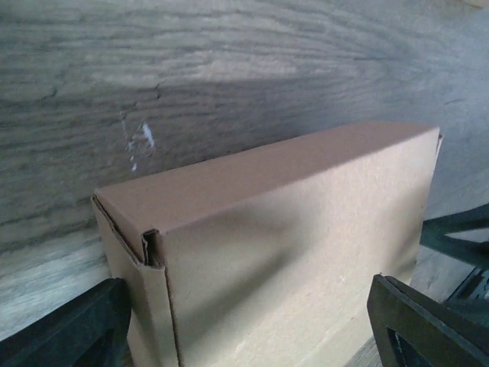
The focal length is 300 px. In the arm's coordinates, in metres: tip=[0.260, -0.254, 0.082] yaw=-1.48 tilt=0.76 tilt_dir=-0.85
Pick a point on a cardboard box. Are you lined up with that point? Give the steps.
Cardboard box: pixel (248, 254)
Spot straight below the gripper: (243, 292)
Error right in the image ~ 0.000 m
Error up in the image ~ 0.013 m
Image right, in the arm's axes = (cos(yaw), sin(yaw)) = (cos(-1.48), sin(-1.48)) = (0.091, -0.996)
Image up, in the arm's axes = (-sin(yaw), cos(yaw)) = (0.996, 0.091)
Move = error right * image right + error up * image up = 0.000 * (0.091, -0.996) + 0.013 * (0.996, 0.091) = (0.013, 0.001) m
New position = tip + move = (0.260, -0.254) + (0.013, 0.001) = (0.273, -0.253) m
Length of the move = sqrt(0.013**2 + 0.001**2) = 0.013 m
Lined up (within 0.02 m)? 0.013 < 0.02, so yes
